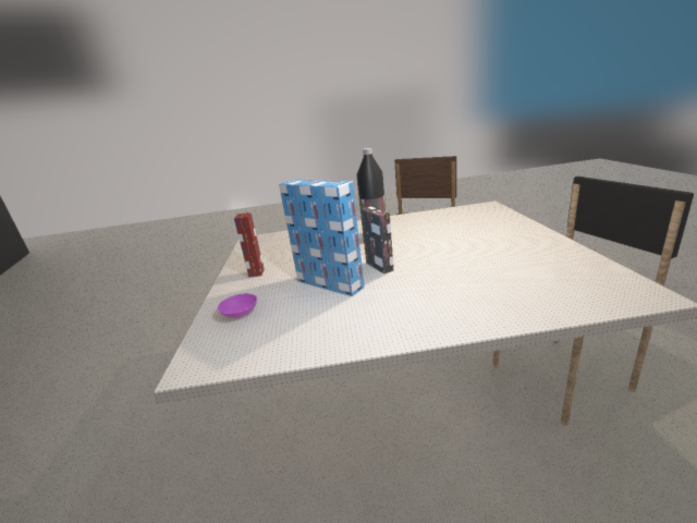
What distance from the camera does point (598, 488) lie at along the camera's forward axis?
118.2 cm

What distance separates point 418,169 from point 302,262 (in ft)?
5.65

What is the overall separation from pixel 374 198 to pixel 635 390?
138.9cm

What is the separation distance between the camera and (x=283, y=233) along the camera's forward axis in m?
1.46

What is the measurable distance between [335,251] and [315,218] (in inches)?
3.78

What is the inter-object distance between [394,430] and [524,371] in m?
0.70

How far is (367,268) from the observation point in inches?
41.95

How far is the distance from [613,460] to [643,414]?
0.29m

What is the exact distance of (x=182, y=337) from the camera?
7.607 ft

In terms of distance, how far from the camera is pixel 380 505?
3.989ft

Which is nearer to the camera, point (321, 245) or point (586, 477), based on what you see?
point (321, 245)

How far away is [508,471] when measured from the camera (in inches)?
50.01

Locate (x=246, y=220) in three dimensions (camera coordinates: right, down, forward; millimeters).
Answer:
(-293, -117, 1033)

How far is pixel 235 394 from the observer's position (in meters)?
1.78

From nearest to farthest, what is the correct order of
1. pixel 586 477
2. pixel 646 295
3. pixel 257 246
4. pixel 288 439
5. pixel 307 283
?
pixel 646 295 → pixel 307 283 → pixel 257 246 → pixel 586 477 → pixel 288 439

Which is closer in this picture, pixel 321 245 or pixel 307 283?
pixel 321 245

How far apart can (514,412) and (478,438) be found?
0.700 ft

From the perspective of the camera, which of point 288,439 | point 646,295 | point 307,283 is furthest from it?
point 288,439

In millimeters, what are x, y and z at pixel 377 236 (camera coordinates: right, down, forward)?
(79, -67, 989)

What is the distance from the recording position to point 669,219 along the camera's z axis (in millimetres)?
1243

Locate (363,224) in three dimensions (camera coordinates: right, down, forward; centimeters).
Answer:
(4.3, -10.6, 104.3)

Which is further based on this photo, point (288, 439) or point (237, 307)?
point (288, 439)

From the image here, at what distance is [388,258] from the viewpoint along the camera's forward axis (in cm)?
100.7
